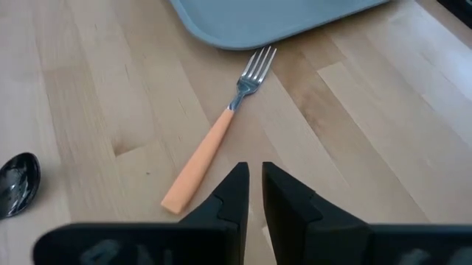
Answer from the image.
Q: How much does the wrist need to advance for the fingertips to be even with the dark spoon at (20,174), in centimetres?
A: 7.2
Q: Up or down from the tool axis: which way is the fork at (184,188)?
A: down
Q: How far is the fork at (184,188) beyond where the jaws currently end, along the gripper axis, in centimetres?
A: 7.8
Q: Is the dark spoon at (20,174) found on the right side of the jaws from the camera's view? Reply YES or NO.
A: NO
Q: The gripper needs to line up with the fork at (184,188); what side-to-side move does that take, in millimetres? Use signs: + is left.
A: +54
